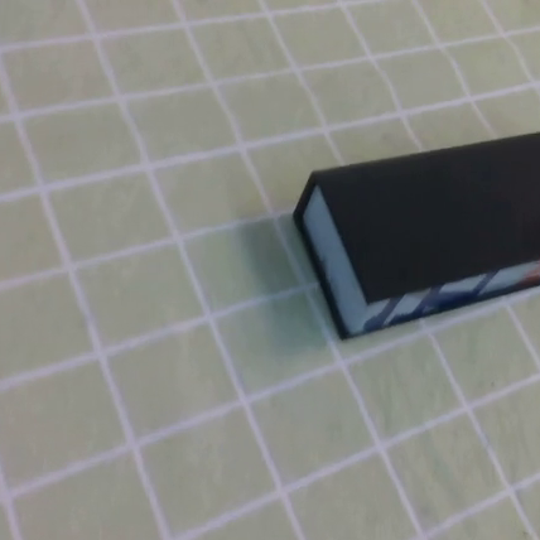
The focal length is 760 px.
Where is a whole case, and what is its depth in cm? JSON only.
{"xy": [475, 227], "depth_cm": 34.3}
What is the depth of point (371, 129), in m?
0.402
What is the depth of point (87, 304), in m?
0.344
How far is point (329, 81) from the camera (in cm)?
41.0
